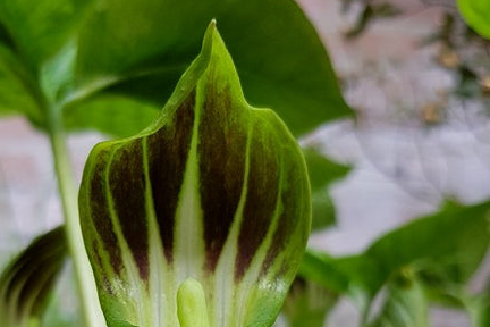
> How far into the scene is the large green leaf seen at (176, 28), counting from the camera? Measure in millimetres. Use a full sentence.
In camera coordinates, the large green leaf seen at (176, 28) has a depth of 332 mm.
